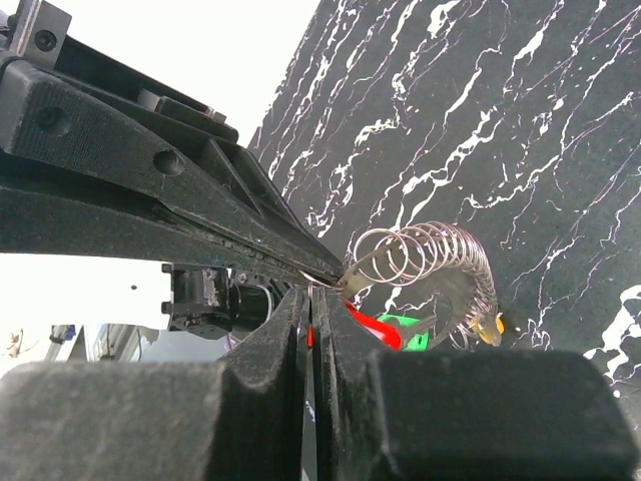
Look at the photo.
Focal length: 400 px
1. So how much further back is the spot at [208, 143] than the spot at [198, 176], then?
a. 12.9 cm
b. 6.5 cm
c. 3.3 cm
c
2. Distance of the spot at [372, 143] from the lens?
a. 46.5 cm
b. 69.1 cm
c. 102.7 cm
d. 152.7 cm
a
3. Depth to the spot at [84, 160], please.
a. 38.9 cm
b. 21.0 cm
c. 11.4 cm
c
